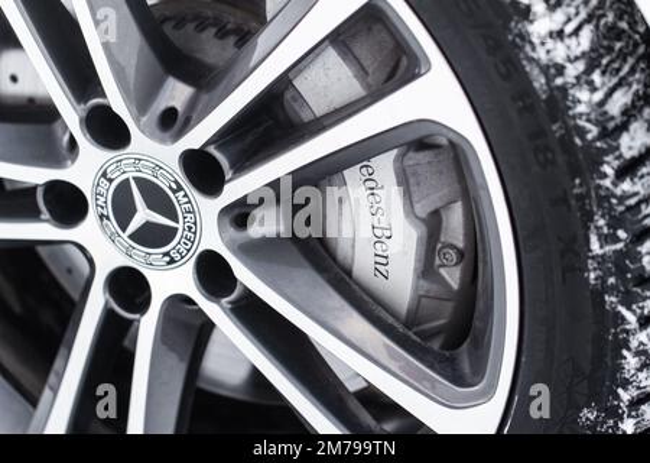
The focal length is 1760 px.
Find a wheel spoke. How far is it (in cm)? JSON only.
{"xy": [291, 366], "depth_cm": 104.5}
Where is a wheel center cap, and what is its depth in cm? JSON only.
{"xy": [146, 211], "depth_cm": 104.9}
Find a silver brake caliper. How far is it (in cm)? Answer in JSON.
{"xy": [395, 198], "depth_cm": 101.7}
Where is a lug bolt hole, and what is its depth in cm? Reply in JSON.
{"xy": [215, 275], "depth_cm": 105.4}
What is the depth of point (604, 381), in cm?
96.8
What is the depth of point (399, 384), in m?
0.998
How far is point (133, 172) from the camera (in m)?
1.041
